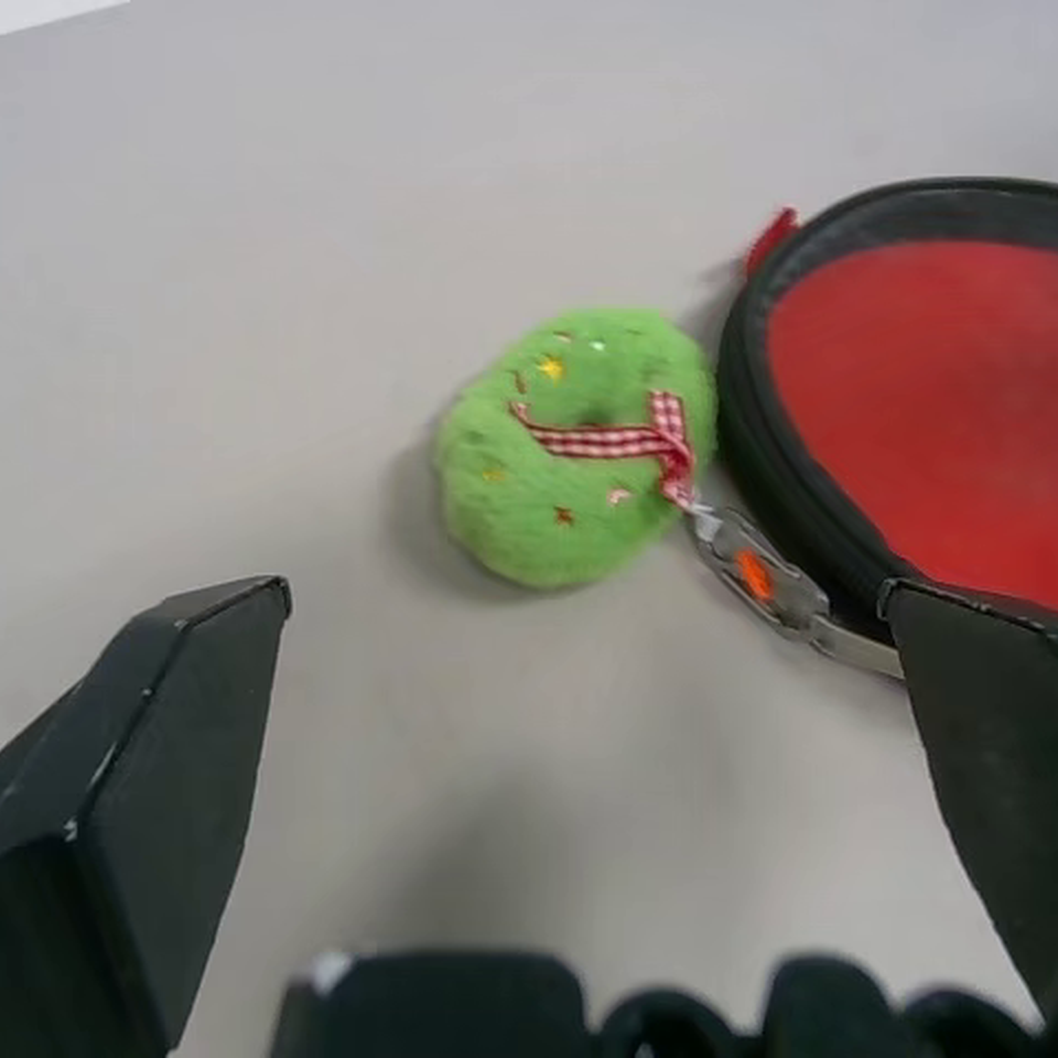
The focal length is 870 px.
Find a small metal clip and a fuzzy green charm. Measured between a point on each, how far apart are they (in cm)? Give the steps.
Small metal clip: at (774, 589), depth ≈ 17.6 cm
Fuzzy green charm: at (549, 519), depth ≈ 16.9 cm
Offset across the image ≈ 4.8 cm
Depth offset = 17.6 - 16.9 = 0.7 cm
Straight-line distance = √(offset across the image² + depth offset²) = √(4.8² + 0.7²) = 4.9 cm
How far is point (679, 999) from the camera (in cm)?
6.0
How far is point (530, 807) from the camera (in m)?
0.147
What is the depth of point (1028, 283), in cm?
24.7
